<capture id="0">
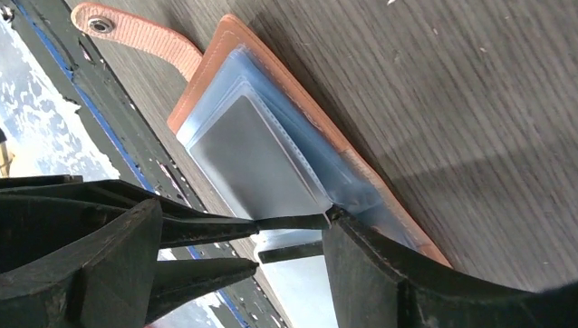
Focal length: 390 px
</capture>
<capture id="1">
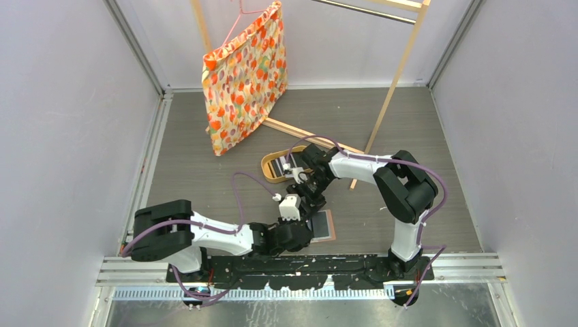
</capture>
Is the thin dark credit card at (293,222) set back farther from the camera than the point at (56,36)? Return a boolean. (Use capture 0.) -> False
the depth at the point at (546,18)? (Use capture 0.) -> Its depth is about 8.4 centimetres.
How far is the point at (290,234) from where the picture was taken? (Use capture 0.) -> The point at (290,234) sits about 17.1 centimetres away.
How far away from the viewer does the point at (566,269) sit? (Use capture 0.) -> Around 11.2 centimetres.
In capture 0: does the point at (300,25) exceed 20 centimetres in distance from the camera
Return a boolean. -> False
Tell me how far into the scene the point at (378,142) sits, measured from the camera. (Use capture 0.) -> That's 12.8 centimetres.
